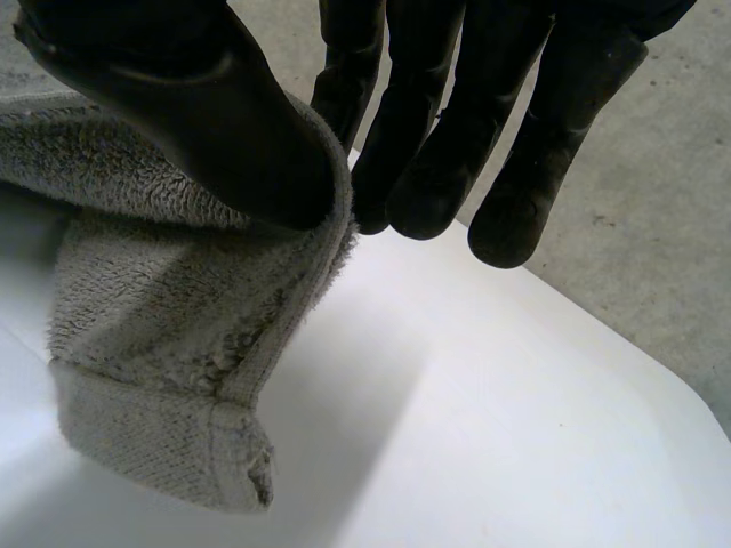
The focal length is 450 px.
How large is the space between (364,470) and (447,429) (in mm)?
64

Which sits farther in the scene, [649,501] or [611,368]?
[611,368]

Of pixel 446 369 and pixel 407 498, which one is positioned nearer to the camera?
pixel 407 498

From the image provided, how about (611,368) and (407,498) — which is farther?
(611,368)

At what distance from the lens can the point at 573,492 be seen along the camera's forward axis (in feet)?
0.818

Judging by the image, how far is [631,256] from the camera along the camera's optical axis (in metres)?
0.573

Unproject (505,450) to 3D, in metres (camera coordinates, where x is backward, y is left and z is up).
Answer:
(-0.247, -0.079, -0.099)

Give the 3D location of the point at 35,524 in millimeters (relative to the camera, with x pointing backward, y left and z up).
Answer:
(-123, 90, -70)

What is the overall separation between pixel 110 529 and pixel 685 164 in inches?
24.97

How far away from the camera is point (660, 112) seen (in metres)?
0.518

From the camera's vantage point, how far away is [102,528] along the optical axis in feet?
0.424

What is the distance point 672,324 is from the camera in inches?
22.77

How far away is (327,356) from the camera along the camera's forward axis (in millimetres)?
239

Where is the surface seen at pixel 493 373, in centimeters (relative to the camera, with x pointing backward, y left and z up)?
(-31.1, -9.2, -7.2)

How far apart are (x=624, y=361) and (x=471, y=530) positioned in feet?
1.316

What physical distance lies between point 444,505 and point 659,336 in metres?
0.530

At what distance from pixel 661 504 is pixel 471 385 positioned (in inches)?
5.85

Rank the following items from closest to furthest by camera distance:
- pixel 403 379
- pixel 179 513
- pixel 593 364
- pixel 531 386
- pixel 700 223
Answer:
pixel 179 513 < pixel 403 379 < pixel 531 386 < pixel 593 364 < pixel 700 223

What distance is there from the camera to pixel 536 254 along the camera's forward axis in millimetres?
614

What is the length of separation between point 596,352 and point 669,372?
0.615 feet

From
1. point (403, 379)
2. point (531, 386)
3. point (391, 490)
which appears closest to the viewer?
point (391, 490)

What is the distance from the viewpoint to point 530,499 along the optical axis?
0.225 m

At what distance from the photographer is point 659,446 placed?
1.184 feet
